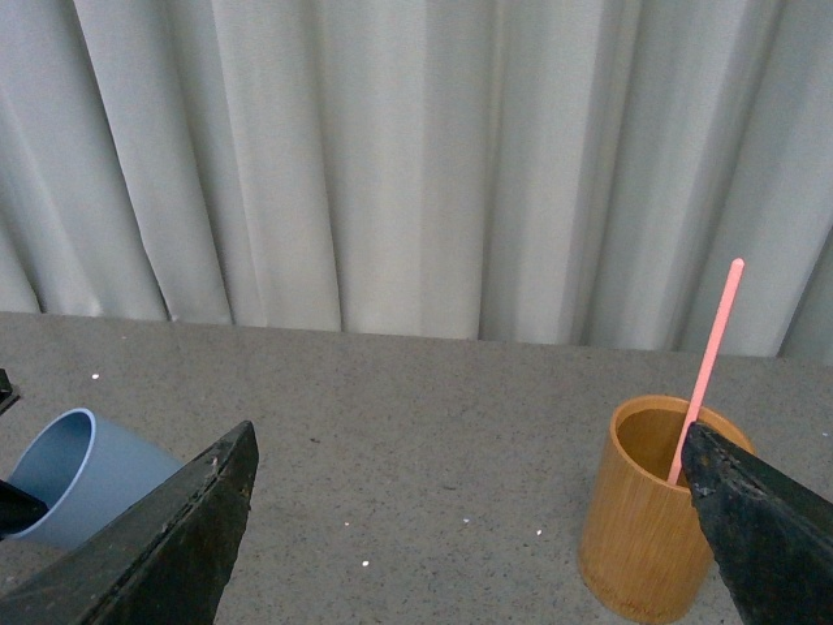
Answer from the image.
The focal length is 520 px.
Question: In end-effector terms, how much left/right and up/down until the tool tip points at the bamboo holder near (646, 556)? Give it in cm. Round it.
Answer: 13 centimetres to the right and 21 centimetres down, roughly.

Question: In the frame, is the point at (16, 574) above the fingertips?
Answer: No.

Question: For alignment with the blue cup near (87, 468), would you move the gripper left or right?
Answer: Confirmed: left.

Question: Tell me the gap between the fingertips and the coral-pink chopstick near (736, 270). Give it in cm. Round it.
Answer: 29 centimetres from the fingertips.

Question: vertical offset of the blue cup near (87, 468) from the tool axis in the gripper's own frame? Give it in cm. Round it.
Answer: Moving 15 centimetres down aligns it.

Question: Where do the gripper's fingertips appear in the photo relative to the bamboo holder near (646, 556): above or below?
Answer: The gripper's fingertips appear above the bamboo holder near (646, 556) in the photo.

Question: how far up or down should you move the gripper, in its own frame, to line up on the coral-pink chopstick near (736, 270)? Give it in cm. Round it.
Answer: The TCP, moving up or down in the tool frame to center on the coral-pink chopstick near (736, 270), needs to go 6 centimetres down.

